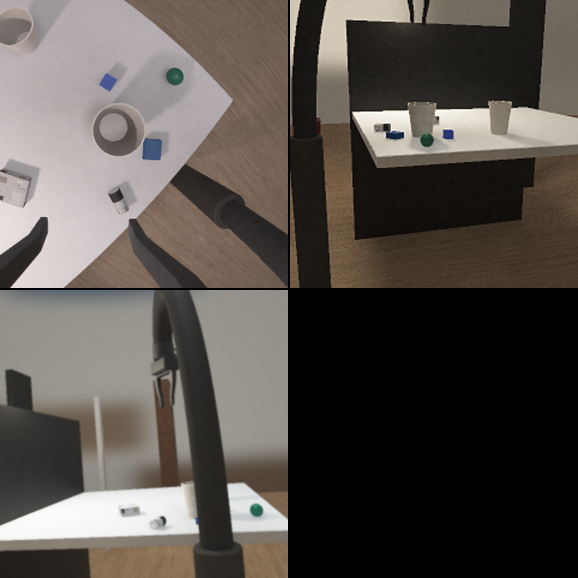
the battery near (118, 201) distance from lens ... 47.3 centimeters
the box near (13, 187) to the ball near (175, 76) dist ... 38.6 centimeters
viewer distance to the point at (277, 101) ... 130.5 centimeters
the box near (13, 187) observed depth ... 42.1 centimeters
